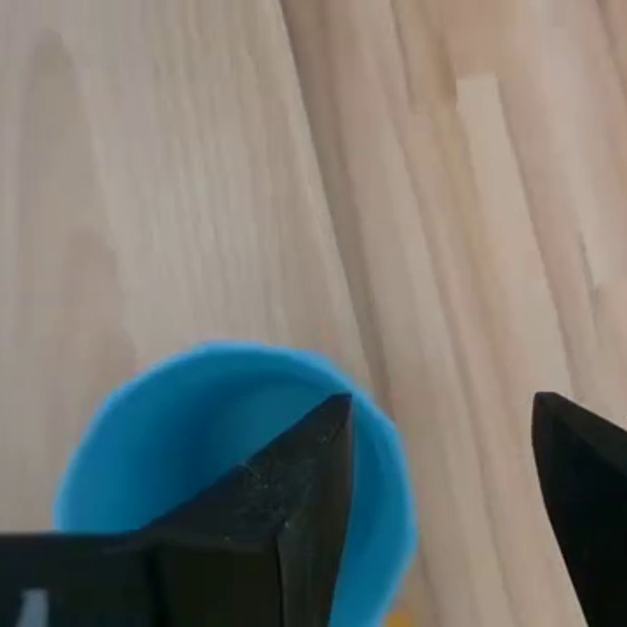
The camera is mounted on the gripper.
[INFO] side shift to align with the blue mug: 8.4 cm left
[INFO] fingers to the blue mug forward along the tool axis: 4.1 cm
